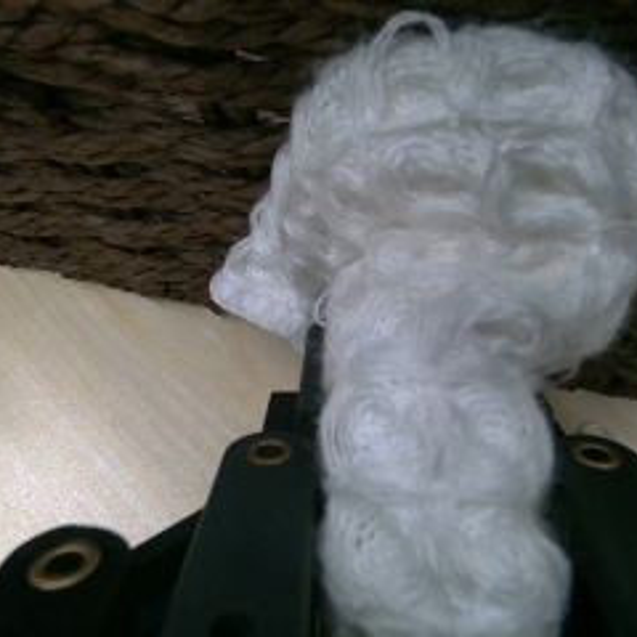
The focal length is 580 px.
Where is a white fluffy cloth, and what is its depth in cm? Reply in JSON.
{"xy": [460, 208], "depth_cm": 6.3}
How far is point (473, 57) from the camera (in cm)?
5.3
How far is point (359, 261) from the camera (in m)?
0.072
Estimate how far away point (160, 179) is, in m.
0.092
